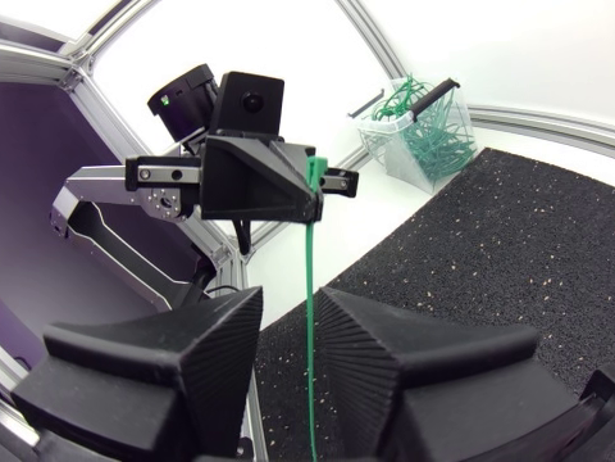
Which is nearer in depth, the surface at [383, 95] or the surface at [383, 71]? the surface at [383, 95]
Verify: the surface at [242, 28] has smaller depth from the camera than the surface at [431, 112]. no
From where this photo was taken, how far away is the surface at [456, 69] (inches)? 21.7 in
What depth would a depth sensor at the camera report for the surface at [491, 199] (inches)? 15.4 in
Say whether the surface at [419, 300] is located less than 8.2 in from the camera that shot this. no
I'm wondering how far the surface at [383, 71] is from the surface at [242, 28]. Answer in inches. 16.8 in
What's the spatial distance between the surface at [456, 69] and the surface at [431, 112] (inches)? 10.4 in
